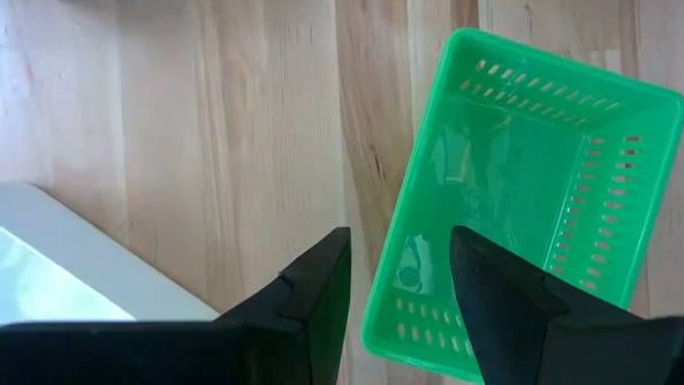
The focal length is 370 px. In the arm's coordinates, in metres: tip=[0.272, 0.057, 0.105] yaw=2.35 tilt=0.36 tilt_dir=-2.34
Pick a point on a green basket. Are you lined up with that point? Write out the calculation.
Green basket: pixel (541, 160)
Where the gripper would land: (395, 225)
Offset right in the image ≈ 0.091 m
Offset up in the image ≈ 0.031 m
Image right, in the arm's axes = (cos(yaw), sin(yaw)) = (cos(2.35), sin(2.35)) = (-0.703, 0.711)
Image up, in the arm's axes = (-sin(yaw), cos(yaw)) = (-0.711, -0.703)
Move = offset right * image right + offset up * image up = 0.091 * (-0.703, 0.711) + 0.031 * (-0.711, -0.703) = (-0.086, 0.043) m
Goal = tip + move = (0.272, 0.057) + (-0.086, 0.043) = (0.186, 0.100) m
Length of the move = sqrt((-0.086)^2 + 0.043^2) = 0.096 m
Lined up (within 0.02 m)? 0.096 >= 0.02, so no
